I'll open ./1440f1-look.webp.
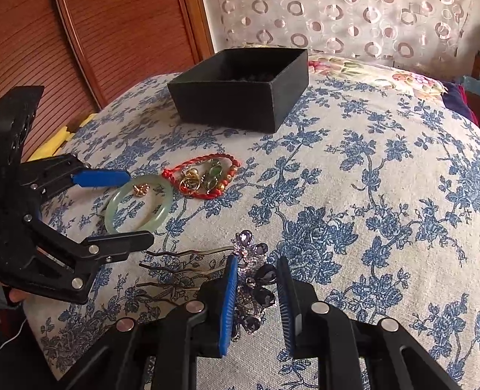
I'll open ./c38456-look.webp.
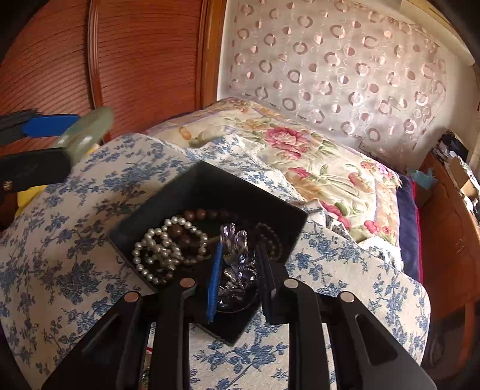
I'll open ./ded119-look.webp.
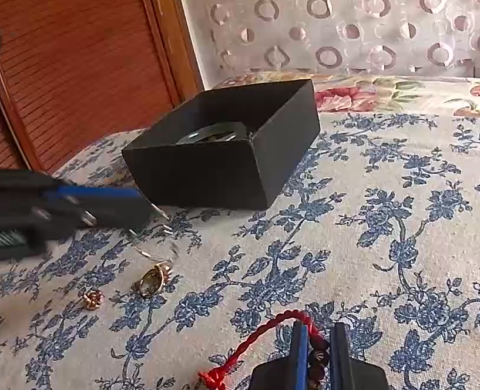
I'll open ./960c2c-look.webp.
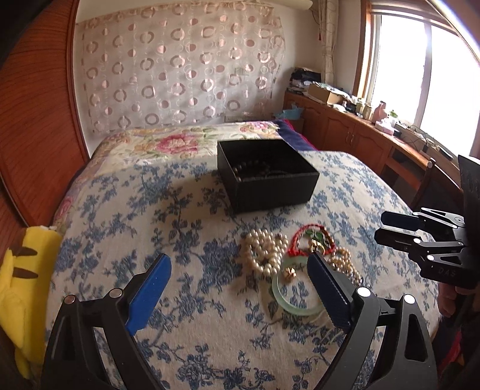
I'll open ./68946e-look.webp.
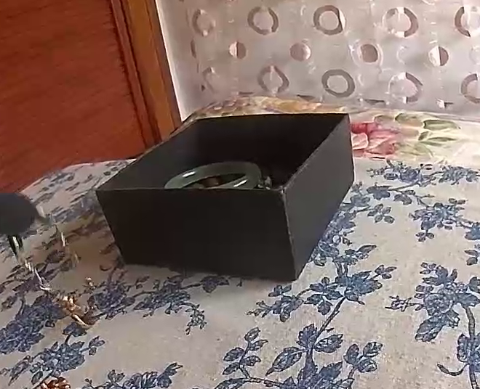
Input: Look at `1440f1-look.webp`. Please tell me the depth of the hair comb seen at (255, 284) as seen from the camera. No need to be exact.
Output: 12 centimeters.
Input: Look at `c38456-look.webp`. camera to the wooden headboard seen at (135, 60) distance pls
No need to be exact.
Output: The camera is 58 centimeters from the wooden headboard seen at (135, 60).
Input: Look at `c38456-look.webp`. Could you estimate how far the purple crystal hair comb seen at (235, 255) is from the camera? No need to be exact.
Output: The camera is 12 centimeters from the purple crystal hair comb seen at (235, 255).
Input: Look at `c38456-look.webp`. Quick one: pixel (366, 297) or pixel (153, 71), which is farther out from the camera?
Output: Pixel (153, 71) is farther.
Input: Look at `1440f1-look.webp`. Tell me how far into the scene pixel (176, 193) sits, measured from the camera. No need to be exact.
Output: It's roughly 20 centimeters from the lens.
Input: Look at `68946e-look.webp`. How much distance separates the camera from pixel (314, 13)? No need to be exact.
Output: About 202 centimeters.
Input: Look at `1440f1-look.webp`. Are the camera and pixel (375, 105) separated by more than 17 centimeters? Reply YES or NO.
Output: YES
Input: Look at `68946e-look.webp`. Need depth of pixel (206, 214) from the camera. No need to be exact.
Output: Its depth is about 24 centimeters.
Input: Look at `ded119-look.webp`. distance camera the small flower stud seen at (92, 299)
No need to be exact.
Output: That's 23 centimeters.
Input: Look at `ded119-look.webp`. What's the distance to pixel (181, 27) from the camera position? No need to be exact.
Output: 224 centimeters or so.
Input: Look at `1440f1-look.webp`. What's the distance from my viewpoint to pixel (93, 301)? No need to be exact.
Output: It's roughly 14 centimeters from the lens.
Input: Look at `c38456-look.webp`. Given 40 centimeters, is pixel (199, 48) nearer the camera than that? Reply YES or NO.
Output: NO
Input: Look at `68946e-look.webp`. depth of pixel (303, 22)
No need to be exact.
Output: 206 centimeters, roughly.
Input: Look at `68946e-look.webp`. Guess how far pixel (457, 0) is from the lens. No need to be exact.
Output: That's 171 centimeters.
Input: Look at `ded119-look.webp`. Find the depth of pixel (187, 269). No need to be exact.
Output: Pixel (187, 269) sits about 23 centimeters away.
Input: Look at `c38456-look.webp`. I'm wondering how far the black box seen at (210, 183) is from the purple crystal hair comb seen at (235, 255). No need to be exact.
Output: Best guess: 10 centimeters.
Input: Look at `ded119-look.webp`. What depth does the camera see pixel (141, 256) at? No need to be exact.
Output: It's roughly 26 centimeters from the lens.
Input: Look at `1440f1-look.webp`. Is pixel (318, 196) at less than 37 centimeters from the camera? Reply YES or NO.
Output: YES
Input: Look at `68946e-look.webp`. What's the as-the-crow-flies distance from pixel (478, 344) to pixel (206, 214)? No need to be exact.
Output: Close to 15 centimeters.
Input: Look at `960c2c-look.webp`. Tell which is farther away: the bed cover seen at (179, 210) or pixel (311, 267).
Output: Farther: the bed cover seen at (179, 210)
